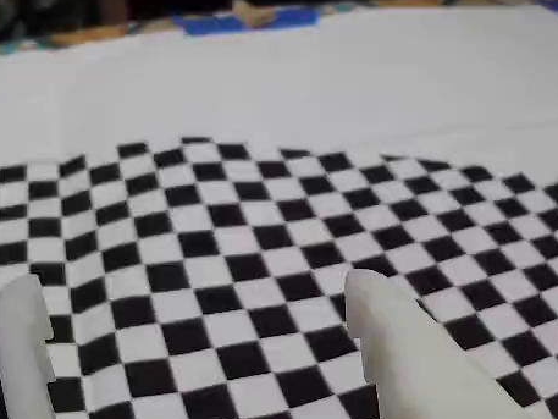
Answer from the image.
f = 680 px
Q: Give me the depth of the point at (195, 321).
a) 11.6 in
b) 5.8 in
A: a
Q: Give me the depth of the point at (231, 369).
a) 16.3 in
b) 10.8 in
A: b
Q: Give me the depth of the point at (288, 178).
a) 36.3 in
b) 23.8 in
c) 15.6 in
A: c
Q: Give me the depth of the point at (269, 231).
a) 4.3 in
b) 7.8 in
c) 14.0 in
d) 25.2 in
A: c
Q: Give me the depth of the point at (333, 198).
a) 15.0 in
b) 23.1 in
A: a
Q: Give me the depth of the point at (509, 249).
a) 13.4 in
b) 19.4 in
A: a
